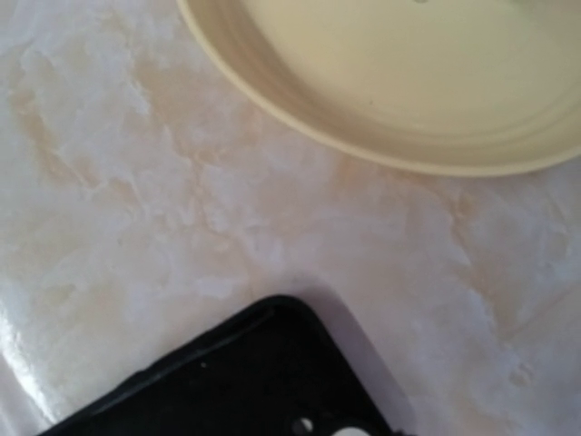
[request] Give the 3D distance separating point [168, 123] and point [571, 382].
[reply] 178mm.
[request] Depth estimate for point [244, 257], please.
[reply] 161mm.
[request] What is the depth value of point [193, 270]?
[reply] 161mm.
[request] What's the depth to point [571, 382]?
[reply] 146mm.
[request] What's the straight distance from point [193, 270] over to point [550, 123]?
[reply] 139mm.
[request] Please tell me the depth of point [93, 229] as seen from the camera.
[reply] 165mm.
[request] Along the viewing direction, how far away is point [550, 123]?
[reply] 152mm.
